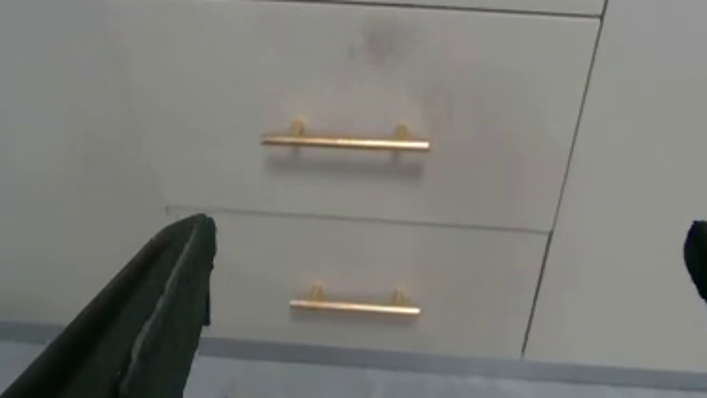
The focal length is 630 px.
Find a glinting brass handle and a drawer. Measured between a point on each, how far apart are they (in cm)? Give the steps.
Glinting brass handle: pixel (294, 138), depth ≈ 57.7 cm
Drawer: pixel (244, 65), depth ≈ 53.6 cm
Difference in the image plane ≈ 6.5 cm
Depth difference = 57.7 - 53.6 = 4.1 cm
Total distance = sqrt(difference in the image plane^2 + depth difference^2) = sqrt(6.5^2 + 4.1^2) = 7.7 cm
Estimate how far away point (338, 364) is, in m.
0.84
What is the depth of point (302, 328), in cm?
80.8
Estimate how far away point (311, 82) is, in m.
0.54
